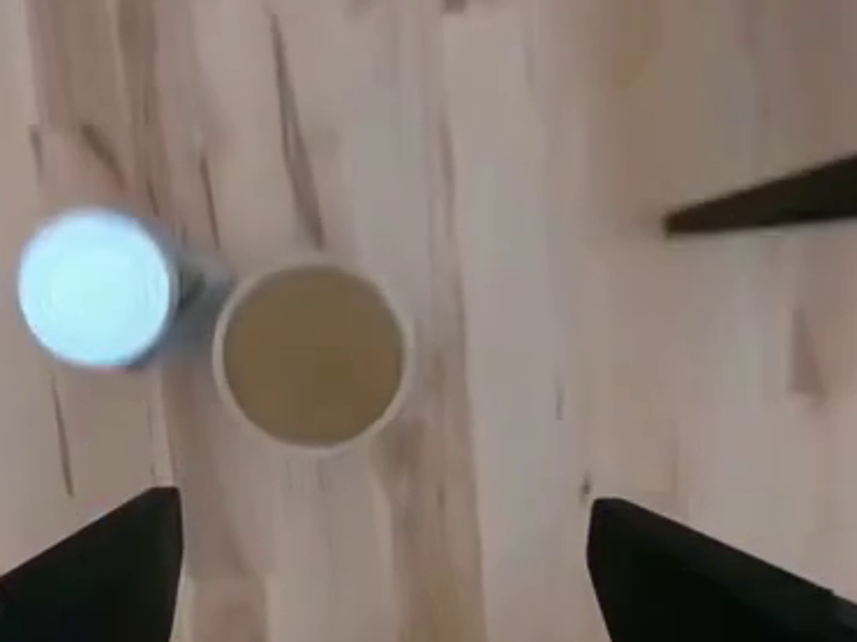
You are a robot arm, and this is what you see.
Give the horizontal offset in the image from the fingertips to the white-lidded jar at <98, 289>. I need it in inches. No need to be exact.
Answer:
left 3
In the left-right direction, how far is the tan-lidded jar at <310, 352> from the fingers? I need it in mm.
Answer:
left 14
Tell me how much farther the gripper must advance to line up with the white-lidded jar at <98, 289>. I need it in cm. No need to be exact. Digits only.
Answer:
12
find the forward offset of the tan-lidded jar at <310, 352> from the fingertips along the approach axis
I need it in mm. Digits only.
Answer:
111
